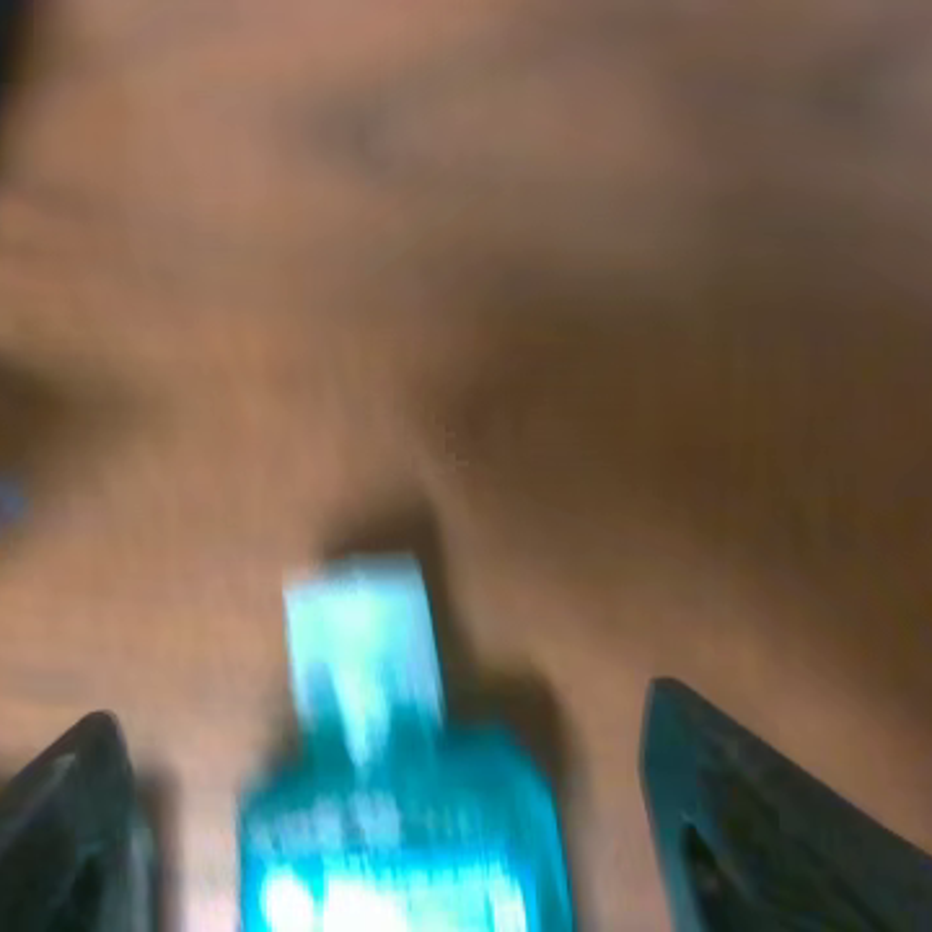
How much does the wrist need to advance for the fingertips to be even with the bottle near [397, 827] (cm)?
Approx. 5 cm.
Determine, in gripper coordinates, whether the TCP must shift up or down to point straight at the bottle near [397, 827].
Down.
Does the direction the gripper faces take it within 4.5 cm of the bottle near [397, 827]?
No.
